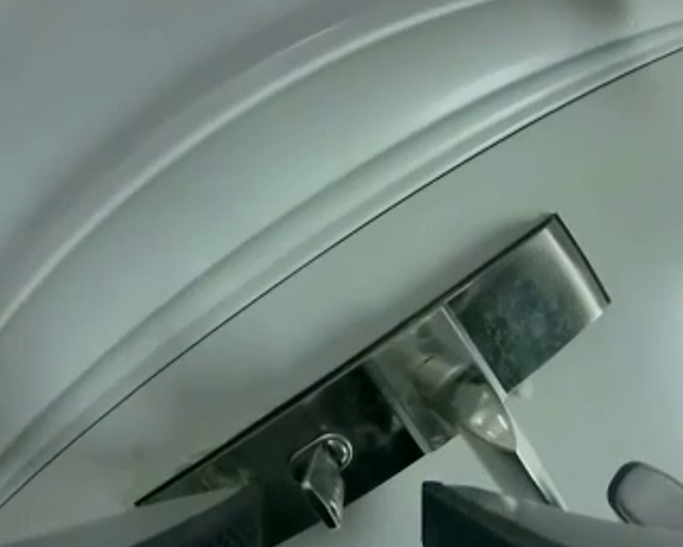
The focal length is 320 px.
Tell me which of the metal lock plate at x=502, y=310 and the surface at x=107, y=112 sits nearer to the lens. the metal lock plate at x=502, y=310
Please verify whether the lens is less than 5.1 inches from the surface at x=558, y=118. nope
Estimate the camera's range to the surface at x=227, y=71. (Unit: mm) 205 millimetres
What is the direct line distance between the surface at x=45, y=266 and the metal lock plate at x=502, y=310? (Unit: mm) 283 millimetres
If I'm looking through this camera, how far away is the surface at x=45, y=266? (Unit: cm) 16.8 centimetres
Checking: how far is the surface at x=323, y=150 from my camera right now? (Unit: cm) 18.5 centimetres
